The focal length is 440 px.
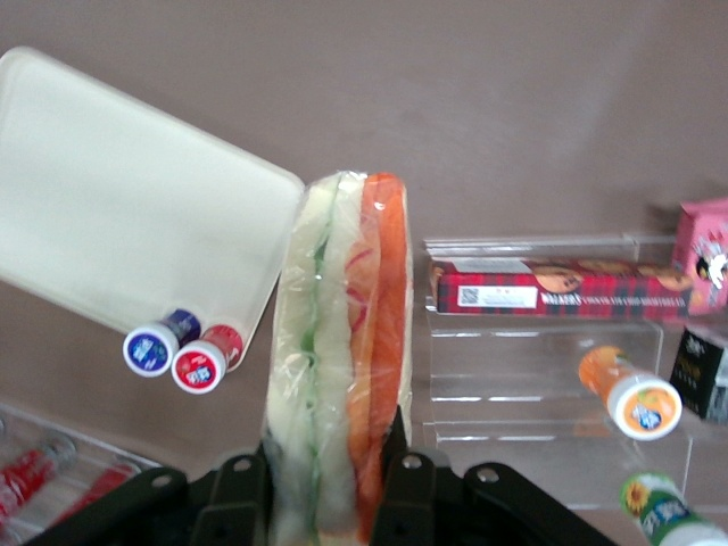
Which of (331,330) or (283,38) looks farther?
(283,38)

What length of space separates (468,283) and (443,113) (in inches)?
8.06

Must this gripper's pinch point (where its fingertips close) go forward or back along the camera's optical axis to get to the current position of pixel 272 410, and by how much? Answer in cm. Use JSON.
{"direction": "back", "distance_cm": 3.0}

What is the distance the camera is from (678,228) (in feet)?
1.509

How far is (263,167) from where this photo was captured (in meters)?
0.505

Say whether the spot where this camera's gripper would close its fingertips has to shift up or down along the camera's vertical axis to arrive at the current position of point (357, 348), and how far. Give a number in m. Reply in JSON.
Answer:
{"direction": "up", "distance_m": 0.031}

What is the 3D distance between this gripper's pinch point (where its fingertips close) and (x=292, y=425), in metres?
0.037

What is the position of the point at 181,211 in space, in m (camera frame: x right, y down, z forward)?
(-0.223, -0.075, 0.519)

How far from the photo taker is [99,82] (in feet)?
1.621

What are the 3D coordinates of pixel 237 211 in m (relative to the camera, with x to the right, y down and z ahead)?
(-0.155, -0.074, 0.516)

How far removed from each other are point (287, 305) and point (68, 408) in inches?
23.87

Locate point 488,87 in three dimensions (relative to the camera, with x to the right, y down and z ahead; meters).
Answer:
(0.132, -0.206, 0.481)

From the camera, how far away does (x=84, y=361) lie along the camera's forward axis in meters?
0.565

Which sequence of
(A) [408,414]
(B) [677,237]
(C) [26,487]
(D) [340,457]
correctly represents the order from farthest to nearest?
(C) [26,487] → (B) [677,237] → (A) [408,414] → (D) [340,457]

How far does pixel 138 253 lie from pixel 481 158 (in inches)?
16.70

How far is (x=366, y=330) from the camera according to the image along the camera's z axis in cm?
13.1

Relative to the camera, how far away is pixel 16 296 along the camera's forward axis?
551 mm

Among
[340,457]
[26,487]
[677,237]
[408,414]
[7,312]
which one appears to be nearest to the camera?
[340,457]

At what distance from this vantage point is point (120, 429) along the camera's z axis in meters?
0.583

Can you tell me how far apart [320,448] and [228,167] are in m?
0.450

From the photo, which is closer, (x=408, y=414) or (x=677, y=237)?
(x=408, y=414)

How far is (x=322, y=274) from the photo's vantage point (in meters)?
0.139

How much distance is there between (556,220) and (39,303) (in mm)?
646

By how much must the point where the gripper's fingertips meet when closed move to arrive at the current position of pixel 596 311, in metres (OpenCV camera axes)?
(0.224, -0.018, 0.255)

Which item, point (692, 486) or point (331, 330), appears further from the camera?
point (692, 486)

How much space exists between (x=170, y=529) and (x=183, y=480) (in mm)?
25

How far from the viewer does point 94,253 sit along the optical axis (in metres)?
0.534
